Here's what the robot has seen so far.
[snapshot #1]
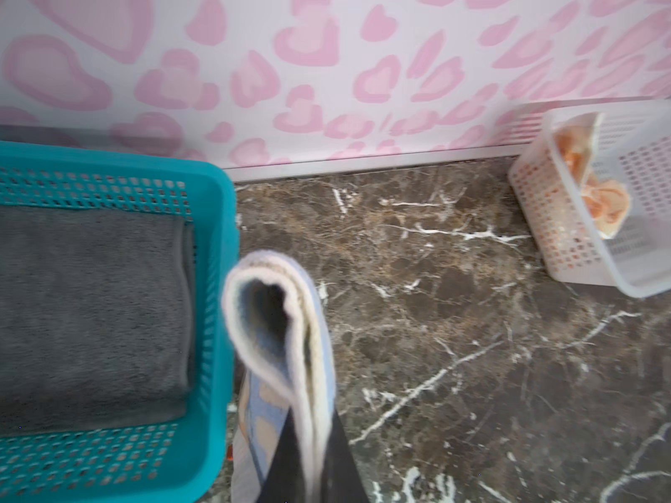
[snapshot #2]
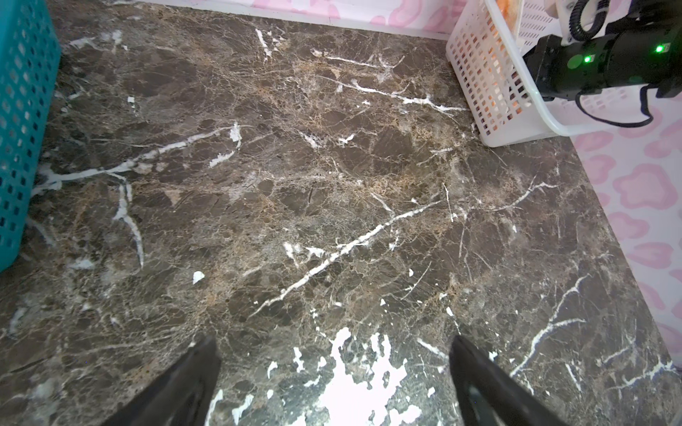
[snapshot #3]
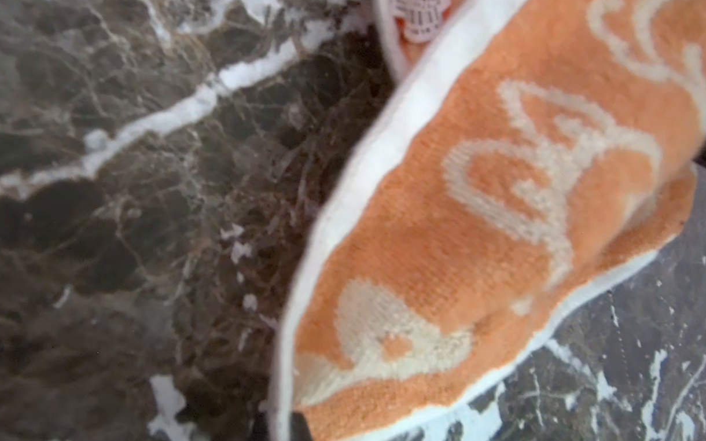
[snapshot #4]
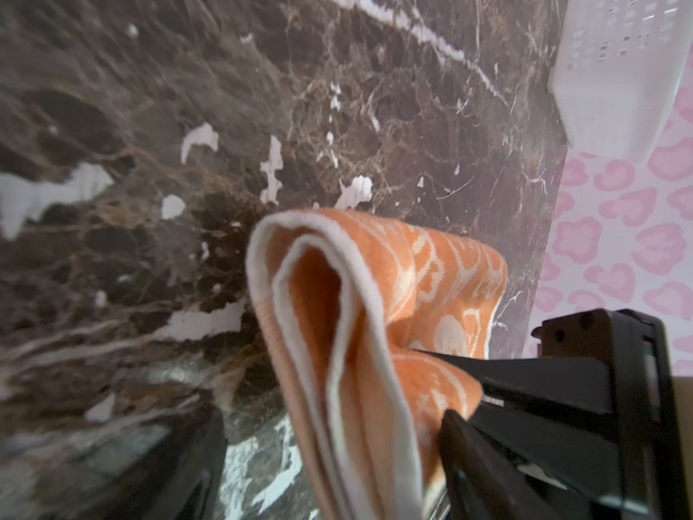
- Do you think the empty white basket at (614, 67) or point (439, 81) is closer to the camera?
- point (439, 81)
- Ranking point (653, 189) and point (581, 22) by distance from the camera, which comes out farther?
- point (653, 189)
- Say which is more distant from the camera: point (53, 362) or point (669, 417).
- point (669, 417)
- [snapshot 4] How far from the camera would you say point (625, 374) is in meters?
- 0.128 m
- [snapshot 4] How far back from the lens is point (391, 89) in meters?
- 0.137 m
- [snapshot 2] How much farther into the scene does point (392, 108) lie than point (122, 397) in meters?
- 0.175 m
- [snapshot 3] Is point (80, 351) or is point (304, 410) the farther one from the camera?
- point (304, 410)
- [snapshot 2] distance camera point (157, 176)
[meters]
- 0.223 m
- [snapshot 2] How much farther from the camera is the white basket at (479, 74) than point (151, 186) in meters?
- 0.149 m
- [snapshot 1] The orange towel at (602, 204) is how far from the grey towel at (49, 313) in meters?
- 0.734 m
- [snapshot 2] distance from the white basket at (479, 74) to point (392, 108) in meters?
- 0.150 m
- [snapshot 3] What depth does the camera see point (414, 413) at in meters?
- 0.122 m
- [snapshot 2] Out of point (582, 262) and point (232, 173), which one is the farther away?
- point (582, 262)
